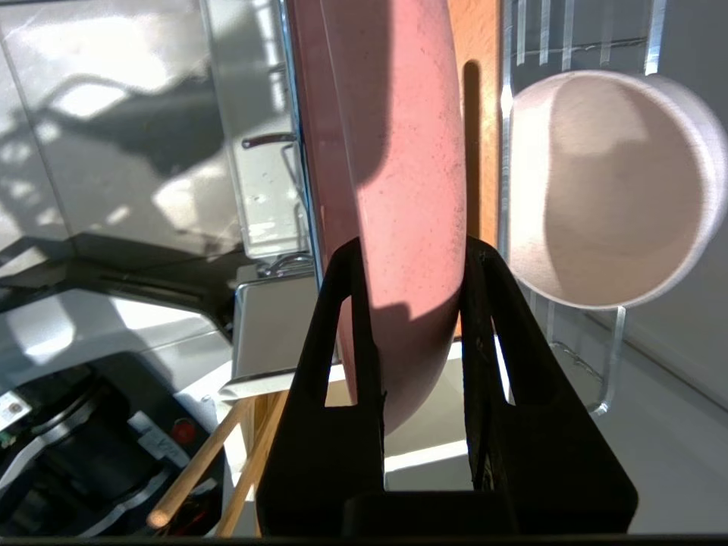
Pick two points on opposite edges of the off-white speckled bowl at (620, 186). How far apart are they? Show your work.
True size ≈ 10.3 cm
Endpoints: (618, 305), (623, 74)
Size in pixels = √((623 − 618)² + (305 − 74)²) = 231 px
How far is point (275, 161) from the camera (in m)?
0.581
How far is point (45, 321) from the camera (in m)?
0.552
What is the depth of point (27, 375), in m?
0.563
